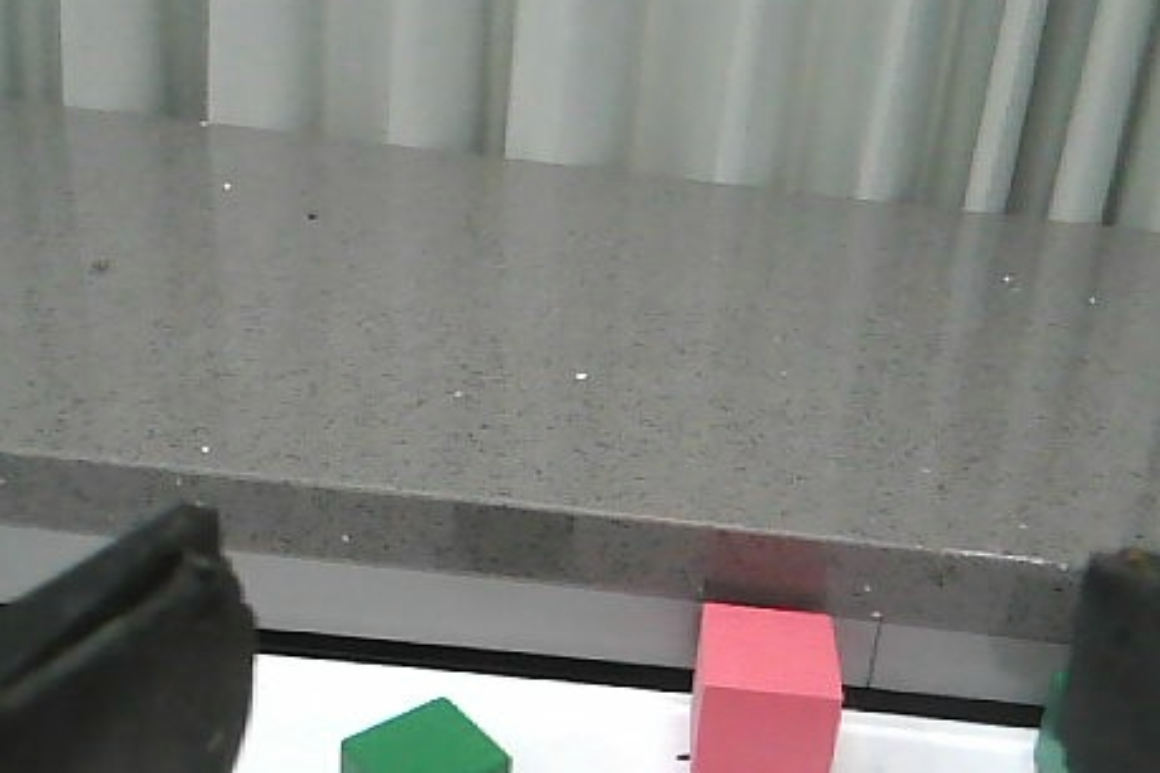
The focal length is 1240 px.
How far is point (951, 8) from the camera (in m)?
1.125
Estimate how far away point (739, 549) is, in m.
0.572
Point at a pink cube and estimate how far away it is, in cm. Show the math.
Location: (767, 698)
Endpoints: (692, 699), (838, 713)
Apparent size = √((838 - 692)² + (713 - 699)²) = 147 px
True size ≈ 6.1 cm
Distance from the camera = focal length · true size / apparent size = 1240 · 6.1 / 147 = 51.5 cm
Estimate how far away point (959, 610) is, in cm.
58.1
